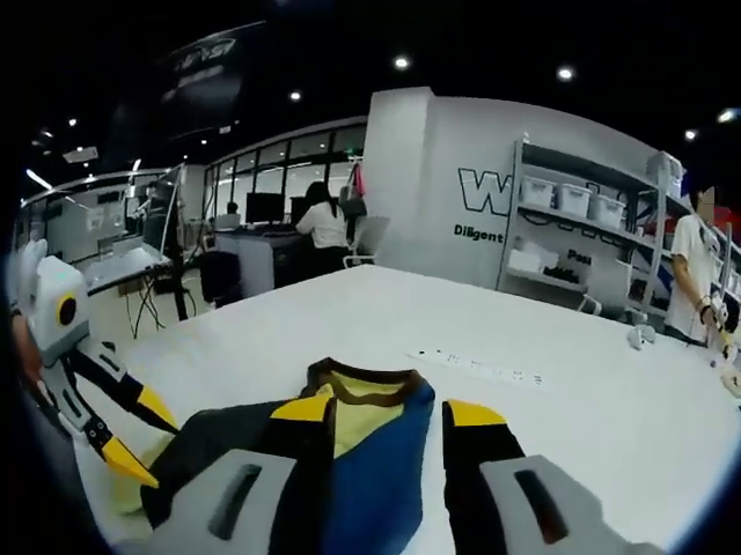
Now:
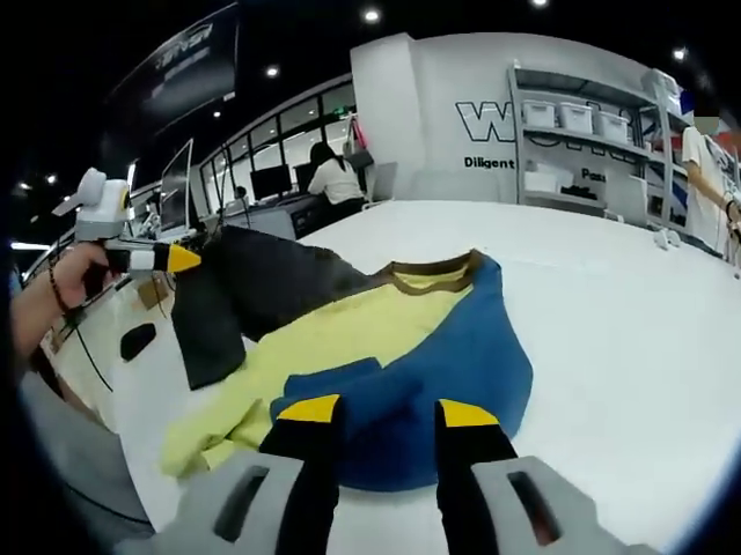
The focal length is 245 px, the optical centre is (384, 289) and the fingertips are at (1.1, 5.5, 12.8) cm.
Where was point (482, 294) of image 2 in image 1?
[407, 420]
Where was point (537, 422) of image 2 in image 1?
[418, 553]
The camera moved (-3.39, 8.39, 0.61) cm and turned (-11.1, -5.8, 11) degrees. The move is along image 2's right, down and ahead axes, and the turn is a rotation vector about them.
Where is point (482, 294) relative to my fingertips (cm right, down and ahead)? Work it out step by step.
Match in image 1: (407, 420)
Lens distortion: too large to triangulate
Depth by eye ≈ 25.1 cm
Right of the camera ≈ 10.5 cm
Down from the camera ≈ 0.6 cm
From the fingertips = (right, down, depth) - fingertips = (10.5, 0.6, 25.1) - (1.1, 5.5, 12.8) = (9.4, -4.9, 12.3) cm
Is that point where the fingertips would close? no
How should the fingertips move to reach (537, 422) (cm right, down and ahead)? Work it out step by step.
Match in image 1: (418, 553)
Lens distortion: noticeable, but triangulation still works here
Without the rotation = (418, 553) rotated by (11.1, 5.8, -11) degrees = (475, 461)
Disparity in x = 475 - 537 = -62 px
Pixels from centre = 475 - 384 = 91 px
Depth = (focal length * move right - pixels from centre * move ahead) / disparity = (245 * (-3.39) - 91 * 0.61) / (-62) = (-830.55 - 55.51) / (-62) = -886.06 / (-62) = 14.3 cm
Right of the camera ≈ 12.0 cm
Down from the camera ≈ 10.5 cm
From the fingertips = (right, down, depth) - fingertips = (12.0, 10.5, 14.3) - (1.1, 5.5, 12.8) = (10.9, 5.0, 1.5) cm
Is that point where the fingertips would close? no
